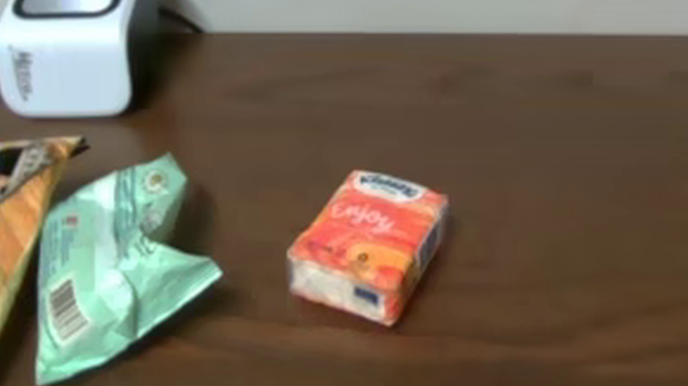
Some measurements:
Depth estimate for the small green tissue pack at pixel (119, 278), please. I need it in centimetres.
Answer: 31.0
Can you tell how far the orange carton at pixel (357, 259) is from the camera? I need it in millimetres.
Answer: 330
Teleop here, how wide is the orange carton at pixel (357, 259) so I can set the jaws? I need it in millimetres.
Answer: 53
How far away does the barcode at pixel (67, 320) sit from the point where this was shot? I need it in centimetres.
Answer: 31.0
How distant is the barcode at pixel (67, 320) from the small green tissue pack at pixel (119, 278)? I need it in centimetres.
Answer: 2.7
